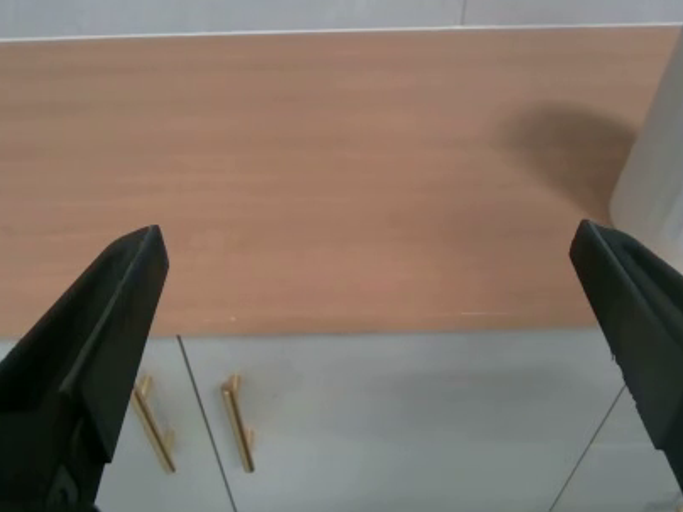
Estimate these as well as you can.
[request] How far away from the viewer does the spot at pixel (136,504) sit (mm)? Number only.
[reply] 720
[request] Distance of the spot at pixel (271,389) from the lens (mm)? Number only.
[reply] 485
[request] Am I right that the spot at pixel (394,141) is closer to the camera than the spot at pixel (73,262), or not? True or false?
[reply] False.
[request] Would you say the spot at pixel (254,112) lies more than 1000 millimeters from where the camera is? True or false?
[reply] False.
